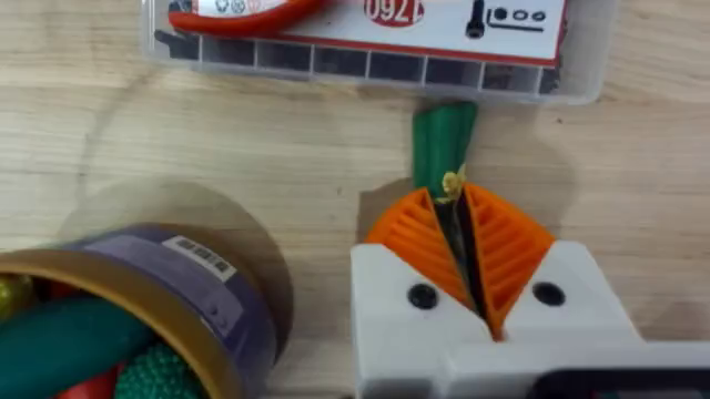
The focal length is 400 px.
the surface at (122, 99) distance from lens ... 17.5 centimeters
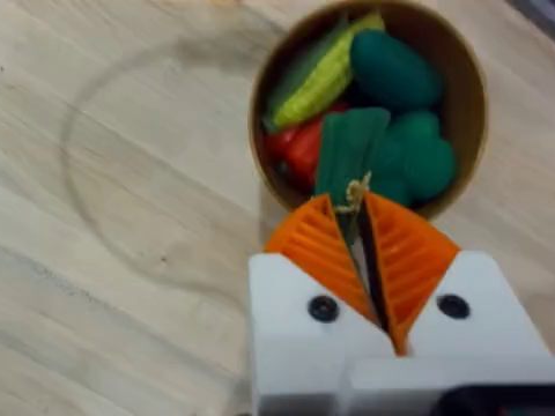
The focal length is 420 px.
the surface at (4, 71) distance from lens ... 30.4 centimeters
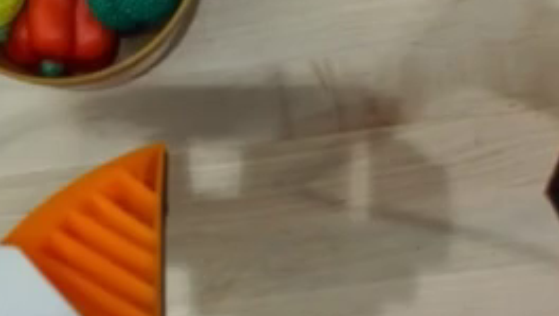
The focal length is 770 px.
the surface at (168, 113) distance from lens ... 43.4 centimeters
